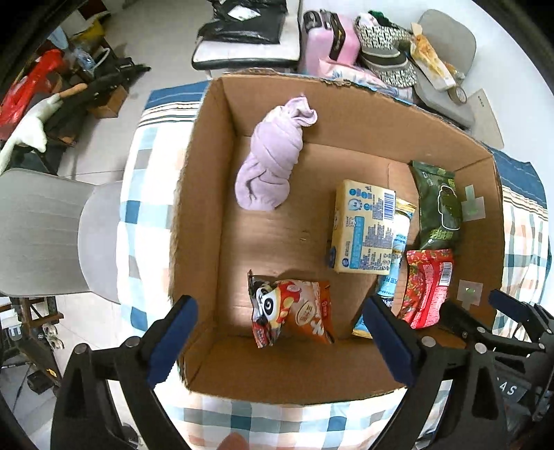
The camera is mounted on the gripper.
Prompt: How wide should I open the fingers to get around the lilac cloth?
Options: 4.8 inches | 3.0 inches | 1.8 inches | 1.1 inches
Response: 1.8 inches

Prompt: How far from the camera would you say the cardboard box at pixel (x=366, y=136) is?
Options: 8.3 inches | 4.8 inches | 14.3 inches
Response: 8.3 inches

